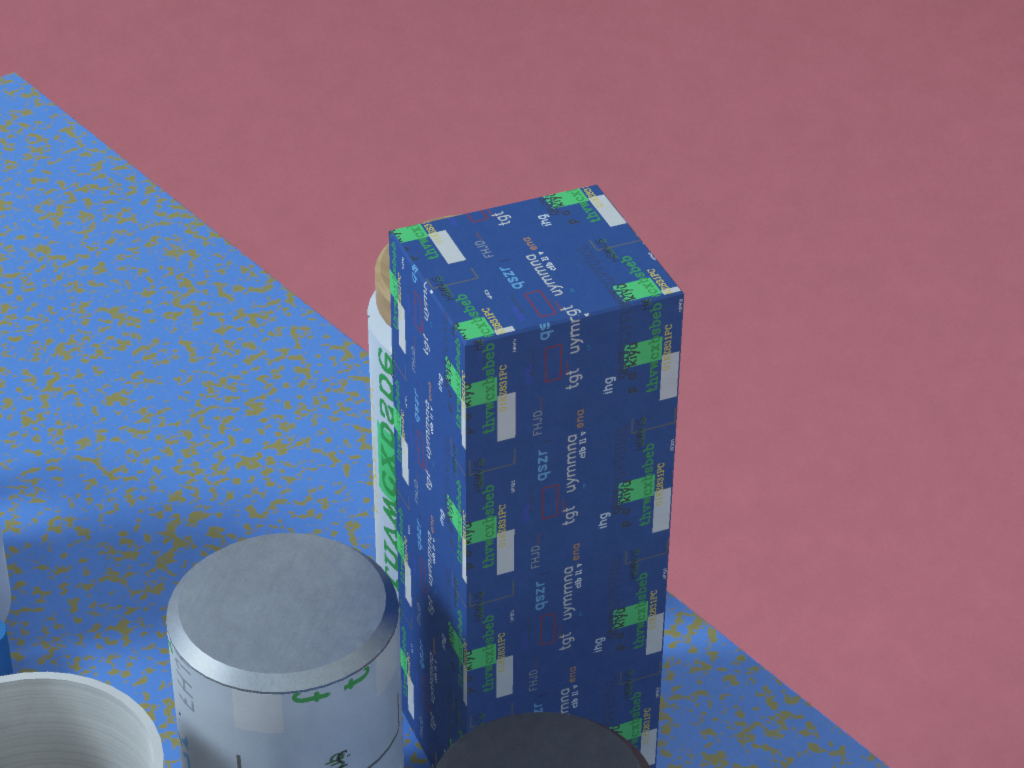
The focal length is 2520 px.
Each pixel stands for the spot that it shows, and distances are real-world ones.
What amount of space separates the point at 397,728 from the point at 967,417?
1703 millimetres

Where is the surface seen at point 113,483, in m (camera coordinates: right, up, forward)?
(-0.161, -0.040, 1.019)

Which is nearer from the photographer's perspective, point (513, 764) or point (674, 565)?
point (513, 764)

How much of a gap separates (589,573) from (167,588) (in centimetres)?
21.9

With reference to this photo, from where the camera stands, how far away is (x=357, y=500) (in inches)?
39.84

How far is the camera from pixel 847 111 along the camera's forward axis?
290.6 centimetres

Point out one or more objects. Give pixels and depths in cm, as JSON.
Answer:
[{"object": "box", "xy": [532, 466], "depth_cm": 78.1}]

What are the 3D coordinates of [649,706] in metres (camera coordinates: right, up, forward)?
(0.047, -0.111, 0.869)

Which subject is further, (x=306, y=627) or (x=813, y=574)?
(x=813, y=574)

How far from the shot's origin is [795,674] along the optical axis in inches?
85.51

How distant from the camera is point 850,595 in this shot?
225.2cm

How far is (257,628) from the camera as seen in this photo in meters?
0.792

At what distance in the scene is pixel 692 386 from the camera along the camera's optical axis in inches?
98.15

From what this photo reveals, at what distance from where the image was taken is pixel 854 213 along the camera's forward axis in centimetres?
273.9

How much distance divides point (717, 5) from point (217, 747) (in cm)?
240.0

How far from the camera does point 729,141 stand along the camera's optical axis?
2.853 meters

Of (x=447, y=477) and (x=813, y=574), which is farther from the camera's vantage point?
(x=813, y=574)

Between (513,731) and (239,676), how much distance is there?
93mm
